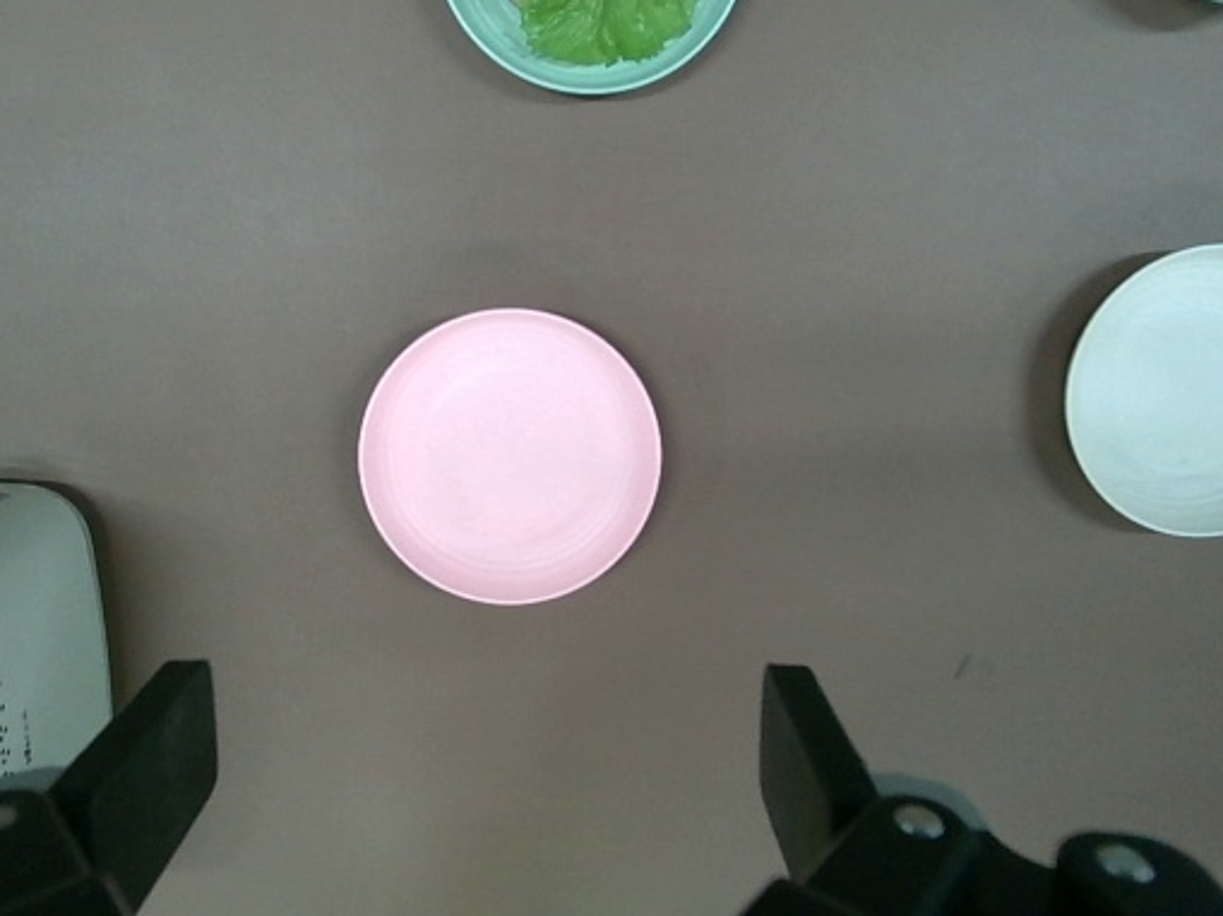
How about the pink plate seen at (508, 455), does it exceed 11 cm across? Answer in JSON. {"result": true}
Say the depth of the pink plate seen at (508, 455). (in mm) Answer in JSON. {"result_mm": 634}
